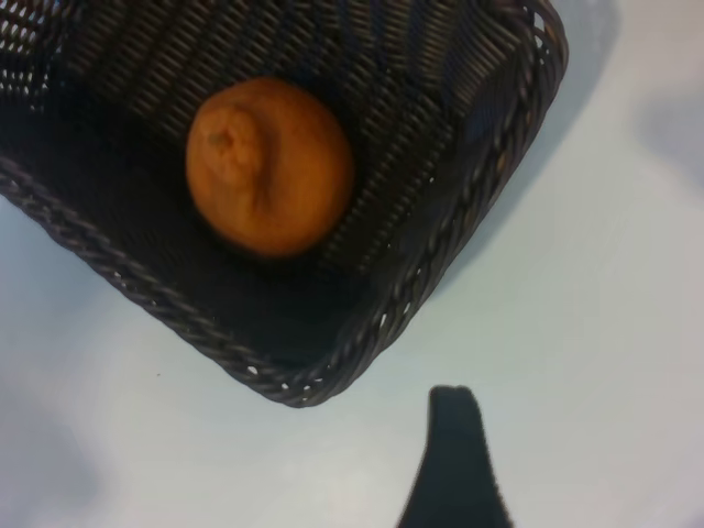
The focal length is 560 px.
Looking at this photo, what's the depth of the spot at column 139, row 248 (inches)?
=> Looks like 11.5 in.
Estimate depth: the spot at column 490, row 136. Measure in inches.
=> 10.1 in.
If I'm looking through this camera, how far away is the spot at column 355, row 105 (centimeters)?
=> 36.1 cm.
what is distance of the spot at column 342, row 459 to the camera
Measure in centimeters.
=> That's 35.7 cm.
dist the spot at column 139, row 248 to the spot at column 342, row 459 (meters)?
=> 0.180 m or so.
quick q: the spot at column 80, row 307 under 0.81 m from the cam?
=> yep
